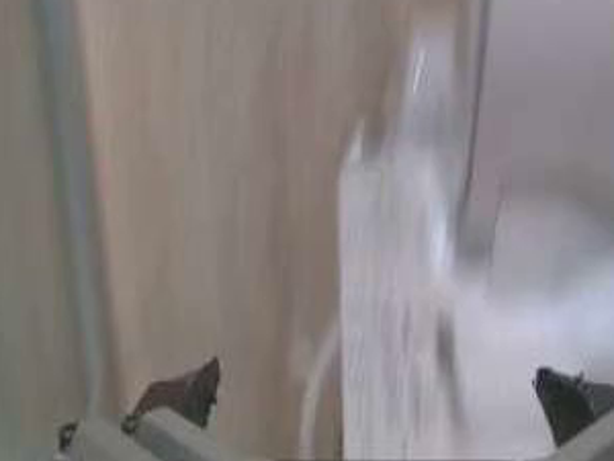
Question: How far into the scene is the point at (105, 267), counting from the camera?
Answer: 75.5 cm

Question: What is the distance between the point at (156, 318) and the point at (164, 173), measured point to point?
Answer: 12.9 cm

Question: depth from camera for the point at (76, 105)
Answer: 71.1 cm

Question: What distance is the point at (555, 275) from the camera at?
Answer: 45.8 cm

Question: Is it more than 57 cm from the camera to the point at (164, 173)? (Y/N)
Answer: Y

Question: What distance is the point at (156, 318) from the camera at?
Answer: 76.9 cm

